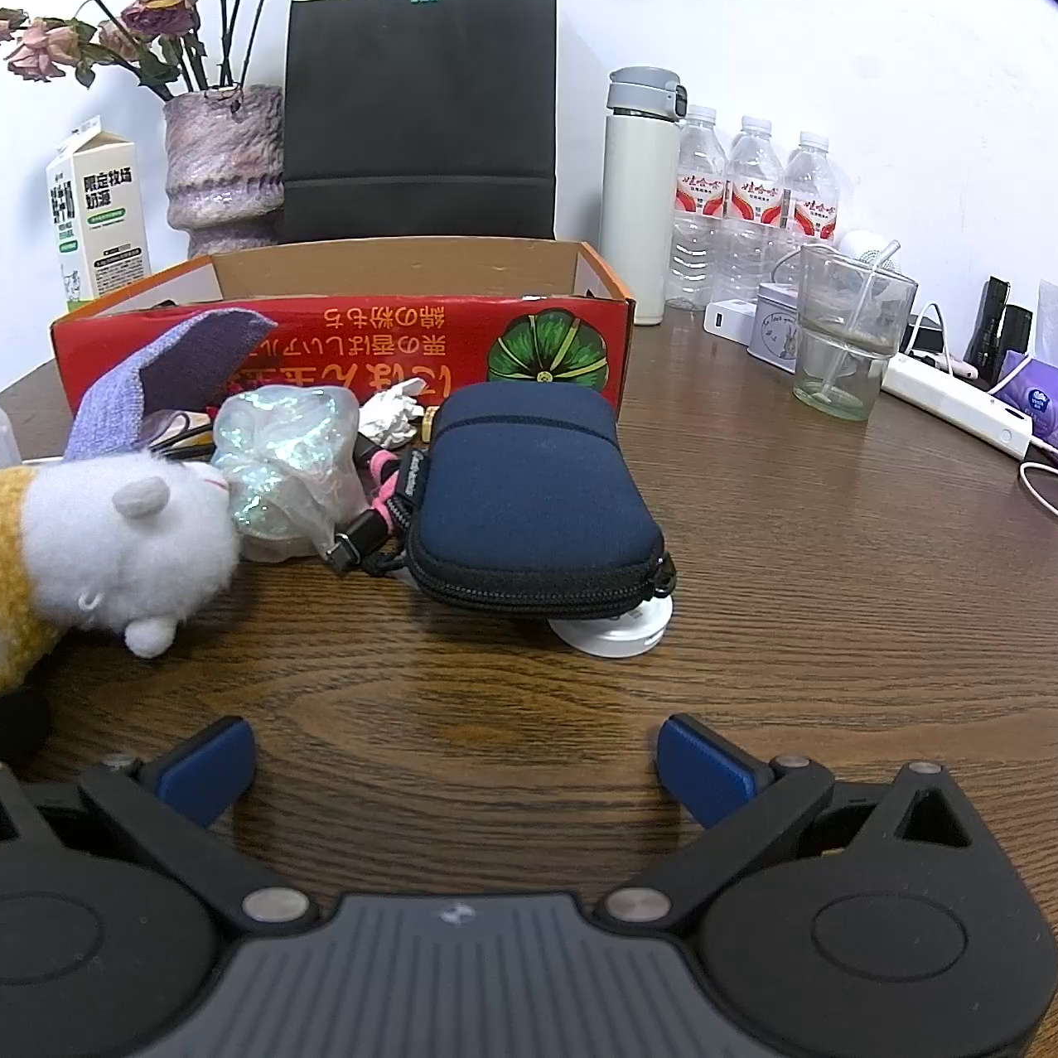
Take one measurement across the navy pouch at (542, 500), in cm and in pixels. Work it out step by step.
Physical size ≈ 6.5 cm
Edges: (415, 496), (644, 504)
Apparent size = √((644 − 415)² + (504 − 496)²) = 229 px
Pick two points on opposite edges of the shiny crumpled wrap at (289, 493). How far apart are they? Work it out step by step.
Physical size ≈ 5.9 cm
Edges: (281, 385), (295, 555)
Apparent size = √((295 − 281)² + (555 − 385)²) = 171 px
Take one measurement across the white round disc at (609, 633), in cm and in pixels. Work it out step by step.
Physical size ≈ 3.3 cm
Edges: (566, 643), (668, 621)
Apparent size = √((668 − 566)² + (643 − 621)²) = 104 px
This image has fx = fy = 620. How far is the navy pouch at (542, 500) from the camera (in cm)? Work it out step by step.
Depth = focal length × physical size / apparent size = 620 × 6.5 / 229 = 17.6 cm
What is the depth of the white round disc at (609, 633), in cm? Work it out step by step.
Depth = focal length × physical size / apparent size = 620 × 3.3 / 104 = 19.7 cm
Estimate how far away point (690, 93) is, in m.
0.451
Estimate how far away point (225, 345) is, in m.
0.260
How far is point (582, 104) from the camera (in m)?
0.483
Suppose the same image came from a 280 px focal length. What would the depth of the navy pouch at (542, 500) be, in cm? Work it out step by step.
Depth = focal length × physical size / apparent size = 280 × 6.5 / 229 = 7.9 cm
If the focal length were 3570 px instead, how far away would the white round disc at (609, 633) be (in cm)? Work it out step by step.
Depth = focal length × physical size / apparent size = 3570 × 3.3 / 104 = 113.3 cm
